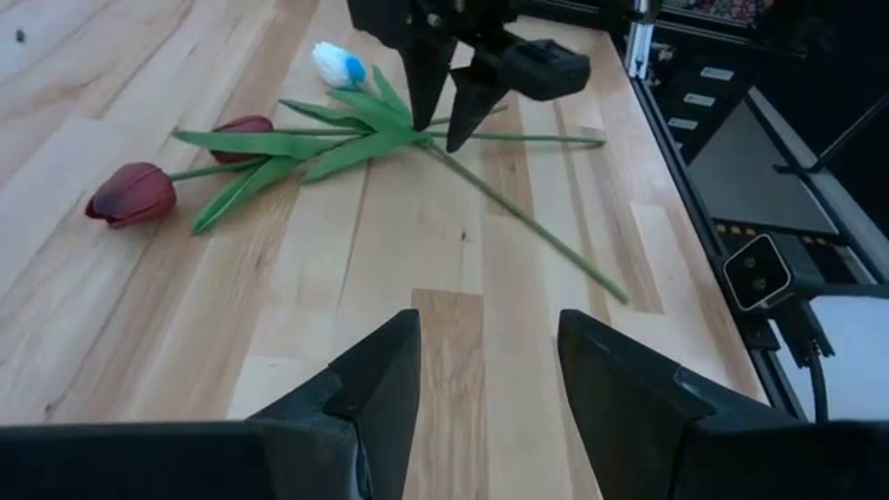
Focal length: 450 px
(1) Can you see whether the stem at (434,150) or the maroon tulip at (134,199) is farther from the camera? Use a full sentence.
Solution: From the camera's viewpoint, the farther of the stem at (434,150) and the maroon tulip at (134,199) is the stem.
